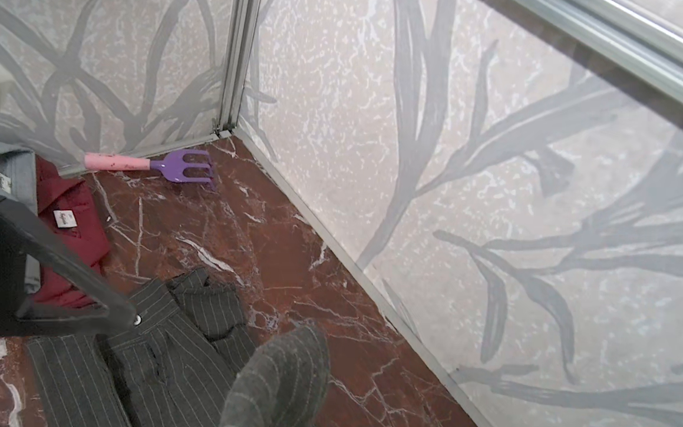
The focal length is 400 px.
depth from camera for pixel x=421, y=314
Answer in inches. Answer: Looks like 24.3 in.
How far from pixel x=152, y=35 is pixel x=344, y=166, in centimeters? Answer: My estimate is 35.9 cm.
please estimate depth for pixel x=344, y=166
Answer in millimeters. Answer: Its depth is about 648 mm.
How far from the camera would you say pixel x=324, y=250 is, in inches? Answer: It's 25.6 in away.
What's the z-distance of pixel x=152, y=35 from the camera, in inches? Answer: I'd estimate 23.8 in.
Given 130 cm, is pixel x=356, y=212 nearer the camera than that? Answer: Yes
